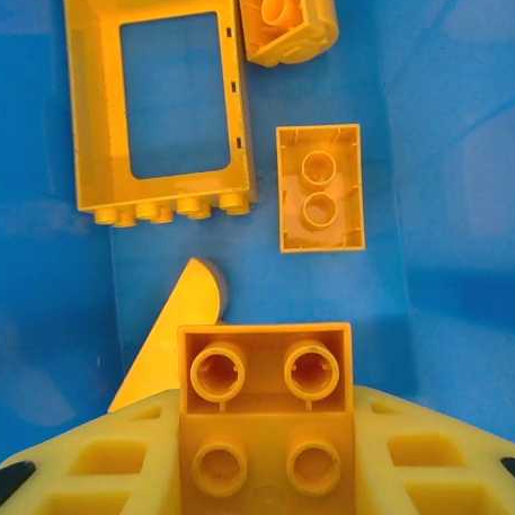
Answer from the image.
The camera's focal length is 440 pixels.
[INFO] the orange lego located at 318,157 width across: 3.1 centimetres
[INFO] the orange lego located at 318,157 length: 4.7 centimetres
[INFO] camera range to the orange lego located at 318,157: 16.8 centimetres
